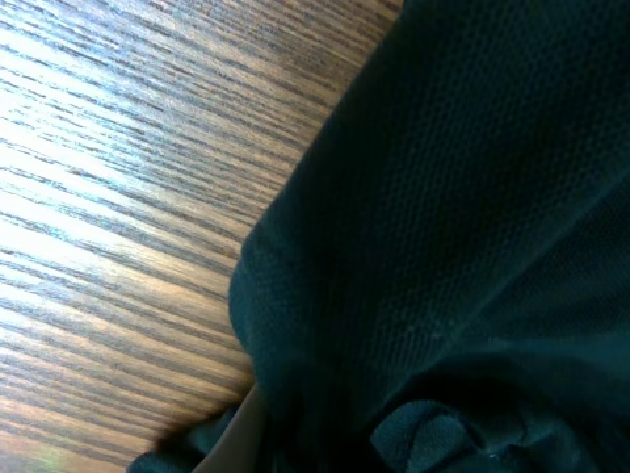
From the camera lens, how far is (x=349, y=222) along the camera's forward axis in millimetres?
84

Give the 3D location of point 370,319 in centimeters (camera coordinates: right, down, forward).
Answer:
(1.1, 1.7, 8.9)

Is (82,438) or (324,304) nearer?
(324,304)

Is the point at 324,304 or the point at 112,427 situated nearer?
the point at 324,304

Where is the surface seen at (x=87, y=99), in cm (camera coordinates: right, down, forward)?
(-4.2, -2.5, 7.7)

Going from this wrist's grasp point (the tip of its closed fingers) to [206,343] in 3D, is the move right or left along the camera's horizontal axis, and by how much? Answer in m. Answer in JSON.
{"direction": "left", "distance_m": 0.025}

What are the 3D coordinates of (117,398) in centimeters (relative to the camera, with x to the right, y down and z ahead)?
(-5.9, 4.9, 12.5)

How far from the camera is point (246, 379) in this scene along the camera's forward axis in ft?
0.403

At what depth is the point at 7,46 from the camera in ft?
0.233

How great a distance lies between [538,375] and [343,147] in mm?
116

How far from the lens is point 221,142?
0.083m

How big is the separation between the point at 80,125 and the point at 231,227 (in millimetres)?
36

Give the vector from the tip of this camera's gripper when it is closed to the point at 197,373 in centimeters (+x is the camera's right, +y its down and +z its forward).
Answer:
(-2.9, 0.5, 2.5)

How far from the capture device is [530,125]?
0.261ft

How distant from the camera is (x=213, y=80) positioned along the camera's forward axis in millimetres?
77

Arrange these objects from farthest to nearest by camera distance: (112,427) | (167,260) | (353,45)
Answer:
(112,427) → (167,260) → (353,45)

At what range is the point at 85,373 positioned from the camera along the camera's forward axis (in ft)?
0.387

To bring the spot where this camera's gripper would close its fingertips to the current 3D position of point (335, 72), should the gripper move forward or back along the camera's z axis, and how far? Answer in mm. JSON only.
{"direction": "back", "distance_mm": 17}

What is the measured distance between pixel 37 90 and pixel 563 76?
95 millimetres

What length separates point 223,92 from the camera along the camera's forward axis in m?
0.078

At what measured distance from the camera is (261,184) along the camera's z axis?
0.293 ft

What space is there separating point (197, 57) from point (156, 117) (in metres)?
0.014

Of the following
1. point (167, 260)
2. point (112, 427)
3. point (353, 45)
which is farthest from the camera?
point (112, 427)

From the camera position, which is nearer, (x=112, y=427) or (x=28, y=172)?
(x=28, y=172)

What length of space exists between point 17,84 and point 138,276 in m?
0.046

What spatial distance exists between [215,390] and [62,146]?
80 mm

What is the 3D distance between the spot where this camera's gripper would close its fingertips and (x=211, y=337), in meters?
0.030
